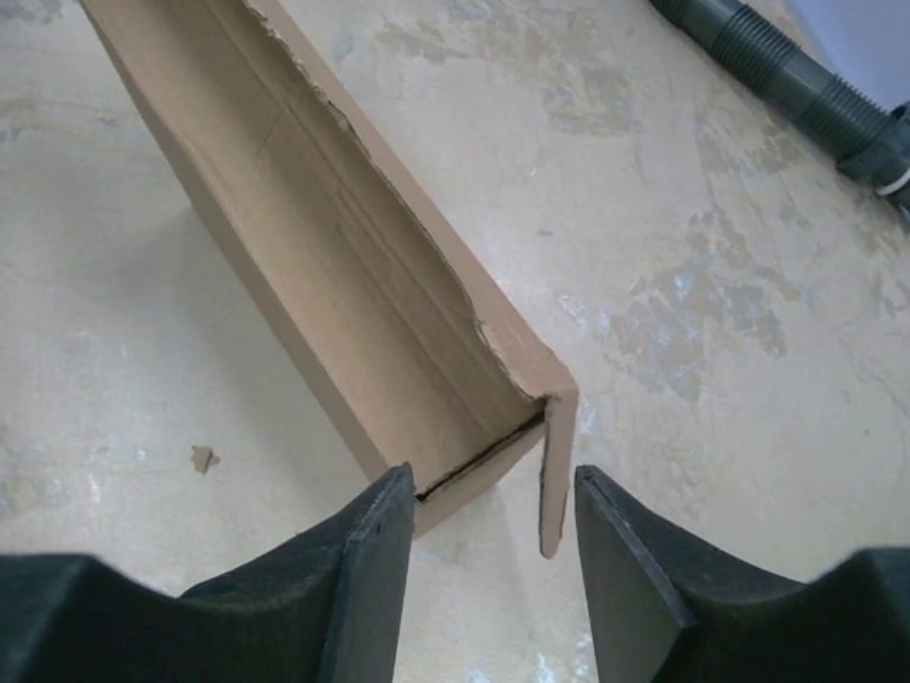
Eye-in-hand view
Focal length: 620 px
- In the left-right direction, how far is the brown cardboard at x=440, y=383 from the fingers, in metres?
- 0.018 m to the left
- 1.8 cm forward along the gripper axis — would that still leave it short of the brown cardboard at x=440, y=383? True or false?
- True
